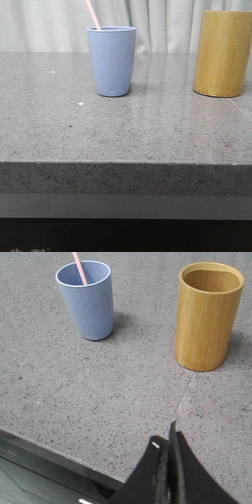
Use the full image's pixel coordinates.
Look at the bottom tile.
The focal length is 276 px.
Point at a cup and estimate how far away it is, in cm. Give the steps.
Location: (88, 299)
Edge pixels: (65, 303), (112, 298)
Size in the image = sqrt((112 - 65)^2 + (303 - 298)^2) = 47 px
Real size ≈ 6.9 cm
Distance from the camera = focal length * real size / size in the image = 276 * 6.9 / 47 = 40.5 cm
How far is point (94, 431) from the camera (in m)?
0.347
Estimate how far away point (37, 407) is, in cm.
37.4
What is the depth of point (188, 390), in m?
0.393
